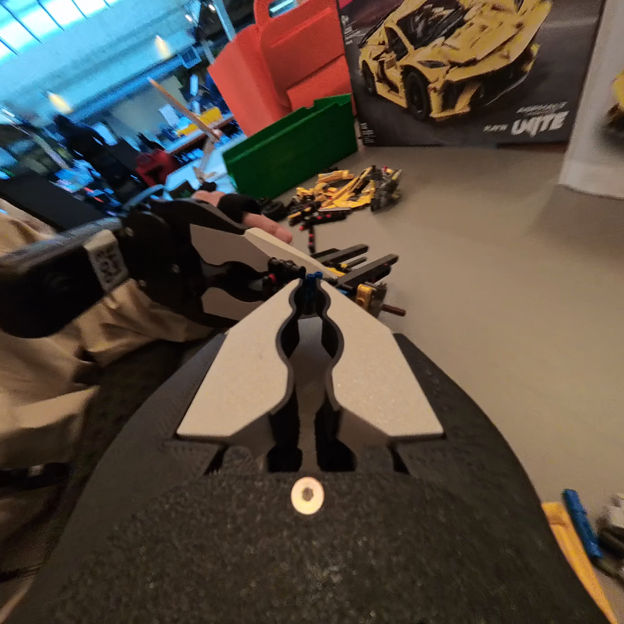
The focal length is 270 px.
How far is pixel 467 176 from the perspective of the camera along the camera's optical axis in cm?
35.2

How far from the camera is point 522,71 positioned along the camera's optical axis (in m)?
0.307

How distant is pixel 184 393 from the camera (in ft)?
0.243

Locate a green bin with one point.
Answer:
[290, 149]

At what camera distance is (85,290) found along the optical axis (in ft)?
0.552

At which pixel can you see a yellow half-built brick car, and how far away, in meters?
(342, 194), 0.458 meters

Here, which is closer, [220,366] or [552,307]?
[220,366]

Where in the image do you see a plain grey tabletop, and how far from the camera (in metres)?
(477, 301), 0.218 metres

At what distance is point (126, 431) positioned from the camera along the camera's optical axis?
65mm

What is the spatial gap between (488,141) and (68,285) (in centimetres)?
50.5

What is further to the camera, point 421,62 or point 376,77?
point 376,77

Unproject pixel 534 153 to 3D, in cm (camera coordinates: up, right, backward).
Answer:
(19.4, 27.3, -32.9)

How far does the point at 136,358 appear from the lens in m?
0.316

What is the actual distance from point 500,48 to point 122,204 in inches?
160.52

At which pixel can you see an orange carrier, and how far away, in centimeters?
(290, 59), 63.5 centimeters

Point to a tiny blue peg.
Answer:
[313, 277]

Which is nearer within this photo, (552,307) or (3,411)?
(552,307)

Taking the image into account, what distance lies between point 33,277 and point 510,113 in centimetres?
50.0

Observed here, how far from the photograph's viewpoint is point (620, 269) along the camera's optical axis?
0.191m

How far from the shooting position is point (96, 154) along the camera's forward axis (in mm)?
2797

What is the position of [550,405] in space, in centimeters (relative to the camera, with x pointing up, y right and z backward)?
(-5.3, 13.6, -15.3)

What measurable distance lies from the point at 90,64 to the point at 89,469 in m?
7.159
